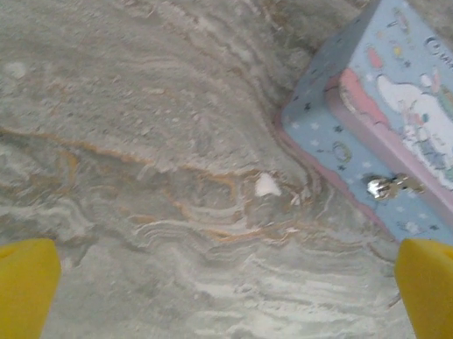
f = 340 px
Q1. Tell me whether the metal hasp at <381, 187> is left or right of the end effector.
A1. Right.

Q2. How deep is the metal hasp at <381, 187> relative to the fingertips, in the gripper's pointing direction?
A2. About 0.133 m.

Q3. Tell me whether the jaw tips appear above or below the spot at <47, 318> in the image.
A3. Above.

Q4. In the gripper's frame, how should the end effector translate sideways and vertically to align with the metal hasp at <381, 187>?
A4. Right by 0.114 m, then down by 0.073 m.

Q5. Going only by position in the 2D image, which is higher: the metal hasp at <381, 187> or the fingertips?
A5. The metal hasp at <381, 187>.

